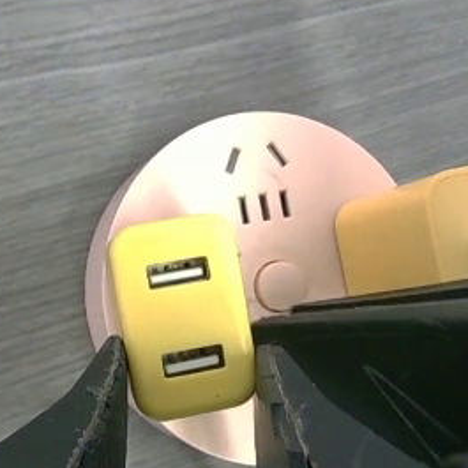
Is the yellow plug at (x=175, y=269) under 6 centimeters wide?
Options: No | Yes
Yes

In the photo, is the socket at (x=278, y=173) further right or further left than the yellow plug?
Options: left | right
right

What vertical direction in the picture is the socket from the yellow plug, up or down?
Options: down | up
up

